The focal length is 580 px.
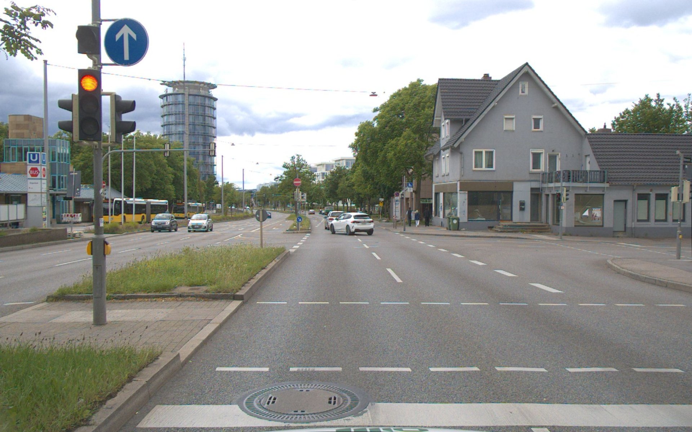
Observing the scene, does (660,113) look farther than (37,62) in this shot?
Yes

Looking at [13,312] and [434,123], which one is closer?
[13,312]

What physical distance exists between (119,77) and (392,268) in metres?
9.81

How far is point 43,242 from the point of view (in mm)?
30395

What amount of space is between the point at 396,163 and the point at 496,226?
1669 centimetres

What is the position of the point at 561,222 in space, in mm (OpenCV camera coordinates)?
(13422, 624, 37211)

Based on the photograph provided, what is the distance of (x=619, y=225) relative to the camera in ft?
133

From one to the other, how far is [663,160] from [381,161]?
89.0 ft

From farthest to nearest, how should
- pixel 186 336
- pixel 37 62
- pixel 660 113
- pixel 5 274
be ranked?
pixel 660 113, pixel 5 274, pixel 186 336, pixel 37 62

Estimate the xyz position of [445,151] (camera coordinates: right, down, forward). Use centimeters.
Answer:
(797, -493, 4938)

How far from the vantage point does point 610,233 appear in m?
40.1

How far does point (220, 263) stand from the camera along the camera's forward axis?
507 inches

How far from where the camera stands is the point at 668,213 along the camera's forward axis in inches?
1592

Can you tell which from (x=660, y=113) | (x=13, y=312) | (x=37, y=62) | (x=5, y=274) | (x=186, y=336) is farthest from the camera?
(x=660, y=113)

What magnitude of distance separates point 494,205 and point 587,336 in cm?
4182

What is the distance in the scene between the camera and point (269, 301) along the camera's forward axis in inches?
396

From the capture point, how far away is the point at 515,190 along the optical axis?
144 ft

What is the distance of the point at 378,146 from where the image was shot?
6047cm

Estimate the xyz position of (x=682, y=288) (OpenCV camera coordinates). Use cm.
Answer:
(713, 156, 1256)

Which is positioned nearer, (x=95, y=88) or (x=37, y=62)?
(x=37, y=62)

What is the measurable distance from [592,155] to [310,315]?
3888cm

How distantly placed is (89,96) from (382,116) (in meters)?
55.5

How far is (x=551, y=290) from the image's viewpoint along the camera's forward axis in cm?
1183
